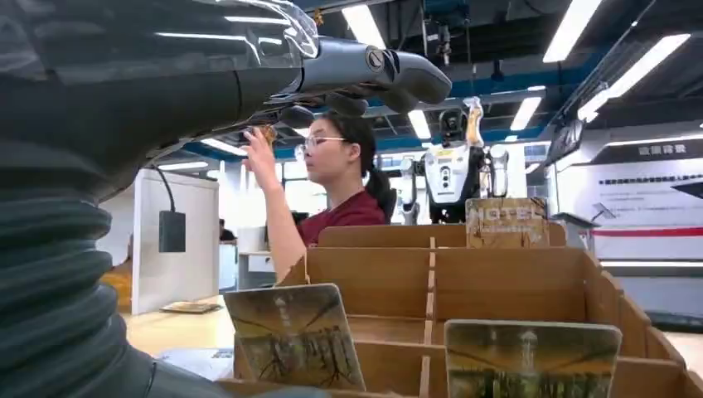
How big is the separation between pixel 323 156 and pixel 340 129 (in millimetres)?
83

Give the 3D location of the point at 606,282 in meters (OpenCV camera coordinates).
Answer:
(0.159, 0.052, 0.224)

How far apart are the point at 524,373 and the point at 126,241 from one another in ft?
3.17

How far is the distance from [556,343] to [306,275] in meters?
0.23

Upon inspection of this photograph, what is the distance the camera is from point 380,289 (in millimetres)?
312

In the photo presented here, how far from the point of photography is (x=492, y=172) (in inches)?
81.42

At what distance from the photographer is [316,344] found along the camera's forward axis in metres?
0.18

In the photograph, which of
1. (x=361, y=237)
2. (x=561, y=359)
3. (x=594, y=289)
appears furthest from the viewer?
(x=361, y=237)

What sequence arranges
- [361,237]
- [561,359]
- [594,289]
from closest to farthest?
1. [561,359]
2. [594,289]
3. [361,237]

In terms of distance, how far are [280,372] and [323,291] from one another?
6.0 cm

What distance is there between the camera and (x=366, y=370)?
192 mm

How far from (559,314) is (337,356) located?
18.9 cm

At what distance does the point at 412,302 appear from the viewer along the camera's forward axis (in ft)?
1.00

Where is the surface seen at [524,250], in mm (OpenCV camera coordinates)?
(129, 39, 274)

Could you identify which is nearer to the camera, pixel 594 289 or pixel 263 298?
pixel 263 298

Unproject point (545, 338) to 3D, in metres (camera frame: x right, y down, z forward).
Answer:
(0.073, 0.054, 0.137)

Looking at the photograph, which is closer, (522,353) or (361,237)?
(522,353)

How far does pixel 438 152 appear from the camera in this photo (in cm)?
207.2

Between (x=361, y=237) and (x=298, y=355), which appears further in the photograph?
(x=361, y=237)

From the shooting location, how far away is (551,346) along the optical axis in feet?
0.45

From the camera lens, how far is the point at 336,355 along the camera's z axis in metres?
0.18

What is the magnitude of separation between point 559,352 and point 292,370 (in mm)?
128

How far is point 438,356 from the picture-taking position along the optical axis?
0.605 feet
